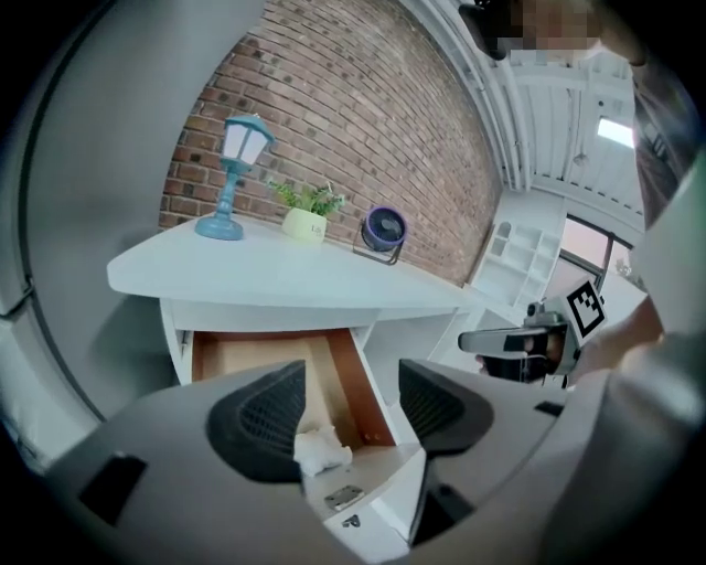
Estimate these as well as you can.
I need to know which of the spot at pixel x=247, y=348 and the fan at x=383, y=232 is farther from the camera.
the fan at x=383, y=232
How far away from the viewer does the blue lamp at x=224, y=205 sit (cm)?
19.0 cm
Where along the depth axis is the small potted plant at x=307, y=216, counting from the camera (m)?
0.405 m
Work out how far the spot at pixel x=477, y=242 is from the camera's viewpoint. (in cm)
202.1 cm
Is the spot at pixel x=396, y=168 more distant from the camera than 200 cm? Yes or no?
no
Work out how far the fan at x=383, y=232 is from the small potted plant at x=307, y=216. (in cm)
25.5 cm
